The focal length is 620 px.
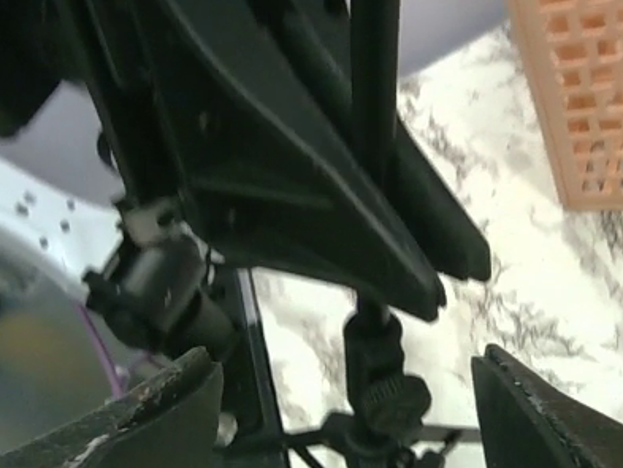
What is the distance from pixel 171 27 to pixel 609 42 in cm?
29.7

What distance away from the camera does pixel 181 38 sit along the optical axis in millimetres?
158

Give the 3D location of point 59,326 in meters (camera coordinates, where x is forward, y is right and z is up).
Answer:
(0.714, -0.280, -0.104)

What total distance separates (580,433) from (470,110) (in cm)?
56.8

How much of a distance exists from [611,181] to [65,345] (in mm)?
565

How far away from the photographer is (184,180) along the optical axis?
179 millimetres

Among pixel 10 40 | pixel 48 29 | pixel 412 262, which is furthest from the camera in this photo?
pixel 10 40

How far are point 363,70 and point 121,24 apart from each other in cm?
6.5

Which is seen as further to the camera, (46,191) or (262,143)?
(46,191)

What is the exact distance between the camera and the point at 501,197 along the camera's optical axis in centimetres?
52.8

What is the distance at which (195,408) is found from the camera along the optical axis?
128 mm

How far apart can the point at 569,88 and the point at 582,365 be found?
0.604 feet

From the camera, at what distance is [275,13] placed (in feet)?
0.53

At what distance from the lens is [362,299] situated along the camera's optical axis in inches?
7.07

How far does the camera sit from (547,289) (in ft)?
1.48

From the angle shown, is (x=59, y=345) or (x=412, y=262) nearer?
(x=412, y=262)

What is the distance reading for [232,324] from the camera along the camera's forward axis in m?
0.56

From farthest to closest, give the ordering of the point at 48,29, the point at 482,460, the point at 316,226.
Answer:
1. the point at 482,460
2. the point at 48,29
3. the point at 316,226

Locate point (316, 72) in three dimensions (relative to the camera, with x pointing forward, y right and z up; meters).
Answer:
(0.156, 0.001, 0.040)

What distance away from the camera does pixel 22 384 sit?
0.68 m

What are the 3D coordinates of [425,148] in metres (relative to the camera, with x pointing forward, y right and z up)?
(0.612, 0.113, 0.084)

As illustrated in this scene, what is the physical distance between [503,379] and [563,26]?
0.31 metres

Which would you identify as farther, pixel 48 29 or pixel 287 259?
pixel 48 29
